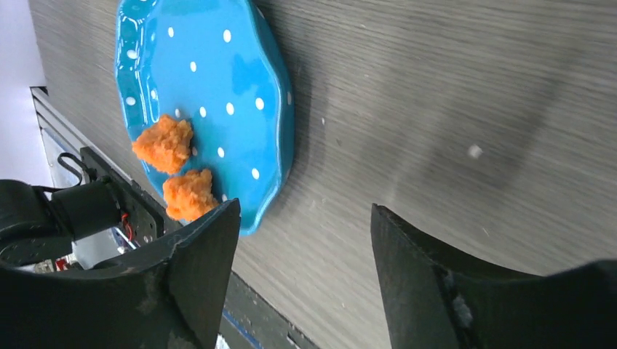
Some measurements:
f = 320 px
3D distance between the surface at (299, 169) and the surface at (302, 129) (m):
0.026
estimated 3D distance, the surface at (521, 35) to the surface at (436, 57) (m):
0.031
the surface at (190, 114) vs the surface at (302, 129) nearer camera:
surface at (302, 129)
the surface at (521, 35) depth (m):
0.115
